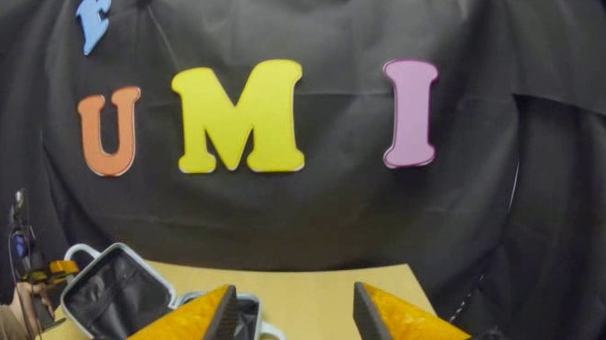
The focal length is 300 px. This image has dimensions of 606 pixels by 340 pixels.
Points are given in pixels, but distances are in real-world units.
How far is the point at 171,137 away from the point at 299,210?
17.87 inches

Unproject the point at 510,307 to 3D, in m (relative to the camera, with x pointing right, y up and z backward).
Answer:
(0.777, -0.550, -0.781)

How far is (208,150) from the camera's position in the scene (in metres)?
0.81

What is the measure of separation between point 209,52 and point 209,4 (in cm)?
17.8

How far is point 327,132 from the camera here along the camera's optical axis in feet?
2.56

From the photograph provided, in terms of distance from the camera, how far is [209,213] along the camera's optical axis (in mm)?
868

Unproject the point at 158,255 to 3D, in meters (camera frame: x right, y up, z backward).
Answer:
(-0.517, -0.338, -0.934)

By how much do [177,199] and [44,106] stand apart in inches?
30.12

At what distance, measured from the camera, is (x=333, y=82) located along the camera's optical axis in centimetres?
74.5

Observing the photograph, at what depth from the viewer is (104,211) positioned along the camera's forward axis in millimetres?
913

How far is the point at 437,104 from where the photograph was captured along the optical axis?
741mm

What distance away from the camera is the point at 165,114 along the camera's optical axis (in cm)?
80.9

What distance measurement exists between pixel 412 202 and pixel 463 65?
0.48 m

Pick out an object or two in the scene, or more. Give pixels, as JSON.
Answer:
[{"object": "suitcase lid", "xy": [115, 290]}]

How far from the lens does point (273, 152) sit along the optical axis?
0.80 meters
